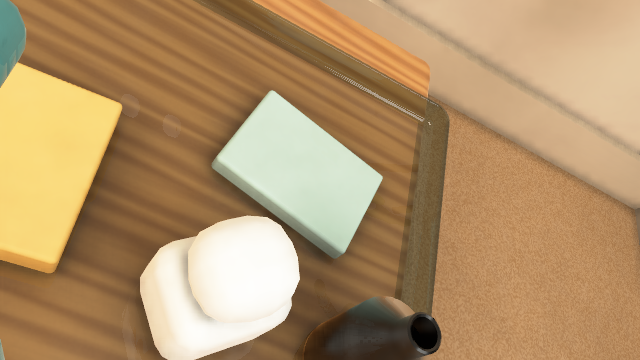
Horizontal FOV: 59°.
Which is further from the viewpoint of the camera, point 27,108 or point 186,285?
point 27,108

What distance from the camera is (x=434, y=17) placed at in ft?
4.956

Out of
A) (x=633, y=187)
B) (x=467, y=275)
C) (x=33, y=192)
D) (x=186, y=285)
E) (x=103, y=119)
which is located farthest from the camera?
(x=633, y=187)

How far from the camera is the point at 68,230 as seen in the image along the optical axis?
0.303 m

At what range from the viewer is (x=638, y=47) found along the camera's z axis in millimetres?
1459

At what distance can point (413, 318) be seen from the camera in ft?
0.962

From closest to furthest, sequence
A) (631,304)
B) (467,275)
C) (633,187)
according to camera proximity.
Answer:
(467,275), (631,304), (633,187)

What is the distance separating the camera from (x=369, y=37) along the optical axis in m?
0.529

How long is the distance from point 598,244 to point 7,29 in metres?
1.939

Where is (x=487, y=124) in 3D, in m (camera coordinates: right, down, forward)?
(0.527, -0.175, 1.764)

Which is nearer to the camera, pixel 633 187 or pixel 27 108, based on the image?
pixel 27 108

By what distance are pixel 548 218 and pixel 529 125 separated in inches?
11.48

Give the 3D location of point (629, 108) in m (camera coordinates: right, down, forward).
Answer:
(0.901, -0.208, 1.634)

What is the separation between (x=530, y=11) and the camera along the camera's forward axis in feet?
4.712

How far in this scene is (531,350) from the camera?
146.0 cm

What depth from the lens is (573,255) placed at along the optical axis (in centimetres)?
170.3

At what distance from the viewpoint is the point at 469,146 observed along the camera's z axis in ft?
5.554

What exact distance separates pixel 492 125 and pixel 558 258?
1.469 feet

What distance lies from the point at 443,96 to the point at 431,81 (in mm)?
71

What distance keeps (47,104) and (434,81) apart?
1.444 meters

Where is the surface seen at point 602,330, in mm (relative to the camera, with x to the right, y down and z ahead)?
(816, 434, 1620)

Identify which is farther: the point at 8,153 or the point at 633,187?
the point at 633,187

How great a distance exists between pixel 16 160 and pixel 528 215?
5.230 feet
